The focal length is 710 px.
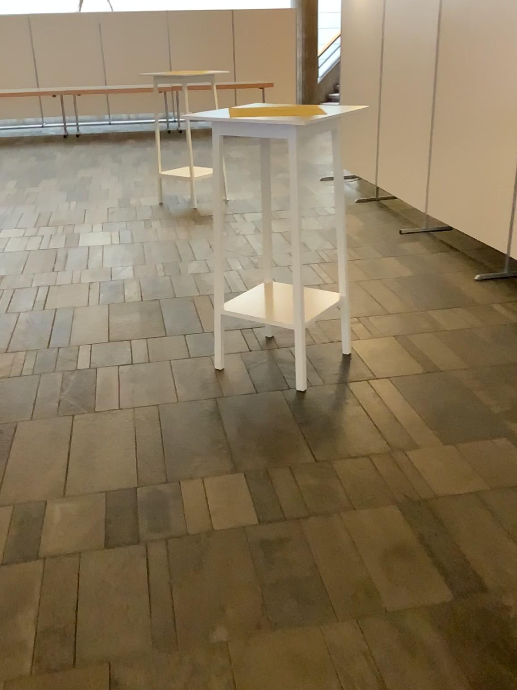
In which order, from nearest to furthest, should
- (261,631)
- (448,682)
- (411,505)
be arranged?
(448,682) → (261,631) → (411,505)

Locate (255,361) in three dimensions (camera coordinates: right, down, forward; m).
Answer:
(-0.02, 0.08, 3.48)

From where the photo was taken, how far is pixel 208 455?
2742 millimetres

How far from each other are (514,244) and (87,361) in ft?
8.77

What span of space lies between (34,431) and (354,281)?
240 centimetres

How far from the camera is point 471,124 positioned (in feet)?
15.5

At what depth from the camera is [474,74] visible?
15.1ft

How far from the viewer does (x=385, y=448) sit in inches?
108

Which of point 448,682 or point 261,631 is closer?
point 448,682

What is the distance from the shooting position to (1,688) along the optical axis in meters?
1.79

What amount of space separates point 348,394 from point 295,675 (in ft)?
4.96

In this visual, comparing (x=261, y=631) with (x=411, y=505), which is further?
(x=411, y=505)

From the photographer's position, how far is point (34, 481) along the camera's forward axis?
8.52 ft

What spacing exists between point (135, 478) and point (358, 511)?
817 mm

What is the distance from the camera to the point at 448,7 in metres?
4.89

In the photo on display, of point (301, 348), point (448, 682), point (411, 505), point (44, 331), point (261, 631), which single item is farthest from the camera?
point (44, 331)

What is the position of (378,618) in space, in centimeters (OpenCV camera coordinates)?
(33, 74, 195)

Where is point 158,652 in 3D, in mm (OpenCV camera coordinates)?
(-260, 796, 1869)

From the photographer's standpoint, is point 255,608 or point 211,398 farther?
point 211,398

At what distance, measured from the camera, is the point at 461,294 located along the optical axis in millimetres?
4277

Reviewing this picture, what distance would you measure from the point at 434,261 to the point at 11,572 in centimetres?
360

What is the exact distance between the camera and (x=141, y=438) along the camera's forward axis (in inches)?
113

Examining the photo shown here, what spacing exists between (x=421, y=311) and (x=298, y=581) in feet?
7.51
